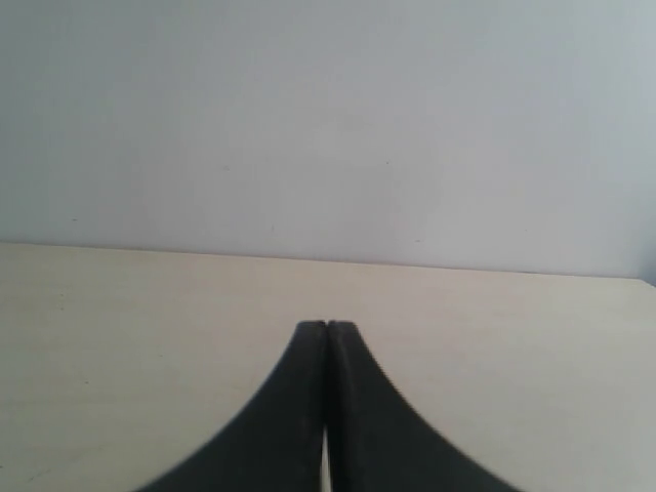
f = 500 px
Question: What's the additional depth of the spot at pixel 611,242 compared with the spot at pixel 358,70 in centimetres? Answer in a sentence.
Answer: The spot at pixel 611,242 is farther by 26 cm.

Question: how far the spot at pixel 48,227 from the spot at pixel 358,70
[centimetres] Tell me briefly.
Answer: roughly 45 cm

Question: Which is farther away in this picture, the spot at pixel 48,227 or the spot at pixel 179,383? Tell me briefly.
Answer: Farther: the spot at pixel 48,227

Question: what depth is the spot at pixel 232,290 at
[centimetres] Answer in a sentence.
Answer: It's about 64 cm away.

Question: If I'm looking through this camera, how far away is the spot at pixel 195,426 in centimetres? Tell me briefly.
Answer: Around 41 cm.

Question: Could you estimate how far the spot at pixel 230,300 is from the camera in centimetres? Answer in a sentence.
Answer: I'd estimate 61 cm.

